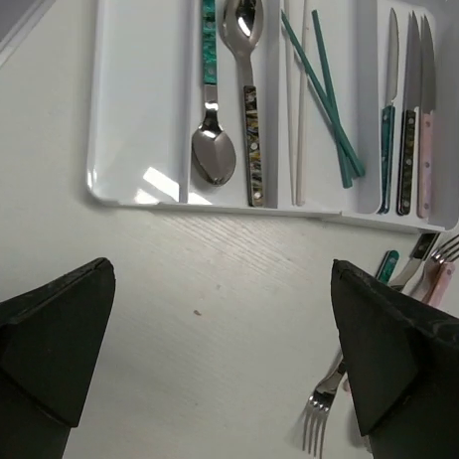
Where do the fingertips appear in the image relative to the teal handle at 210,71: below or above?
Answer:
below
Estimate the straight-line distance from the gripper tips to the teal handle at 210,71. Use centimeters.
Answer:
26.3 centimeters
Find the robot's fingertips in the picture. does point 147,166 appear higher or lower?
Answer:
higher
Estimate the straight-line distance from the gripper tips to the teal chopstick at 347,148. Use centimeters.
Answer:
28.4 centimeters
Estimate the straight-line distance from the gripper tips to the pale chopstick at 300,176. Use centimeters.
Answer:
25.0 centimeters
